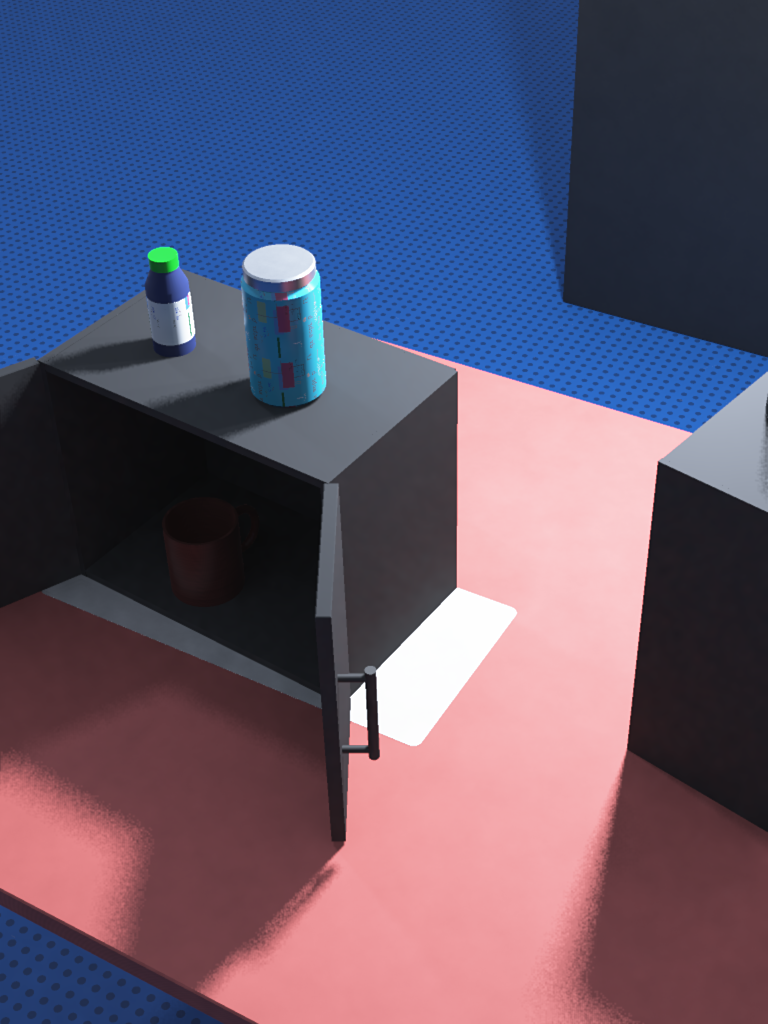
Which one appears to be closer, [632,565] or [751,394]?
[751,394]

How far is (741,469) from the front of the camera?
4.426 ft

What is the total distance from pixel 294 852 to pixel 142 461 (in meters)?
0.552

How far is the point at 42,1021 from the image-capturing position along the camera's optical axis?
210.9 cm

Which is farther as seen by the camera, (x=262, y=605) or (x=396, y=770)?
(x=262, y=605)

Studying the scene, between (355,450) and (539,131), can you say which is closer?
(355,450)

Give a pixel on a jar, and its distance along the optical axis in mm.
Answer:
(283,325), 1493 mm

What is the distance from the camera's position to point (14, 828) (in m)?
1.538

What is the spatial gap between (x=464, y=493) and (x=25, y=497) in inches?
21.36

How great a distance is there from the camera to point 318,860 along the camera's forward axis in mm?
1497

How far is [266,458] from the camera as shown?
150.0 centimetres

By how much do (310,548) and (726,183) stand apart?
1659 mm

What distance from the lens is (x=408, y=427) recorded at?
155.8 cm

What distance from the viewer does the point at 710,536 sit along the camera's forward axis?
1.362m

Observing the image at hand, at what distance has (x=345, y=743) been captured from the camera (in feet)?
5.013

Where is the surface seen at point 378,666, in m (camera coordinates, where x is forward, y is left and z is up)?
(1.695, 0.006, -0.169)

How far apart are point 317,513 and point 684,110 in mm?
1601

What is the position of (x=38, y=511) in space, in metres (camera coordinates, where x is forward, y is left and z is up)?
(1.742, 0.389, 0.001)
